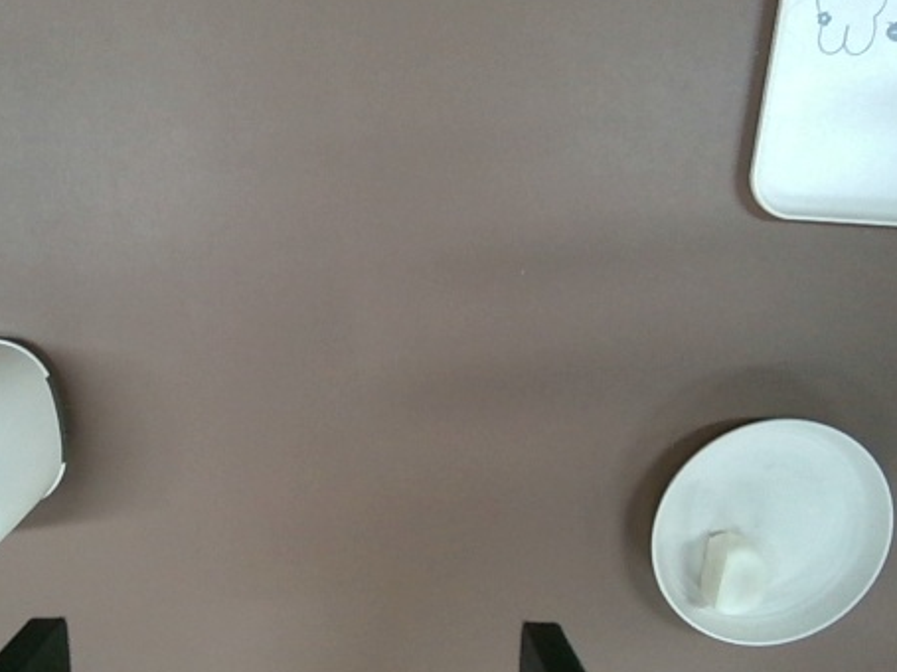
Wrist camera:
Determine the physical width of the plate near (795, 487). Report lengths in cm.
20.0
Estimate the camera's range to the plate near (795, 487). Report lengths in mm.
637
